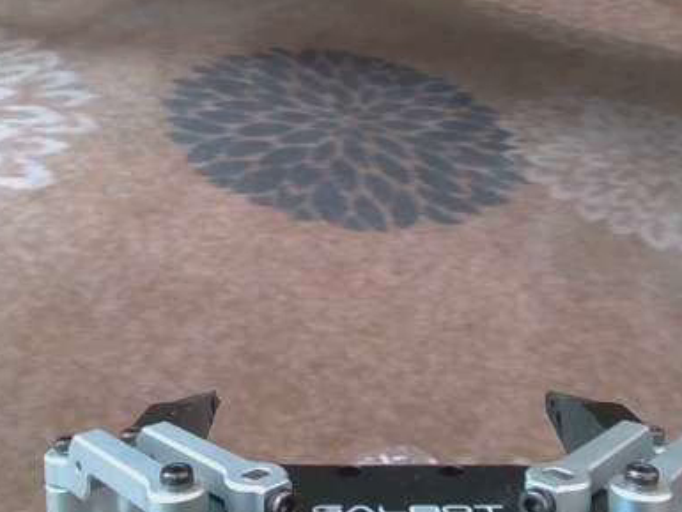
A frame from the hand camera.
How far does pixel <186, 139> lie from the point of view of this shot (inches)? Leave out the unit.
25.8

From the camera's point of view, is pixel <206, 332> or pixel <77, 195> farther away?
pixel <77, 195>

Depth comparison between pixel <252, 296> and pixel <232, 179>: which is farther?
pixel <232, 179>

Estimate how far from the lens pixel <365, 323> is. (Unit: inches) Leave out the unit.
19.5

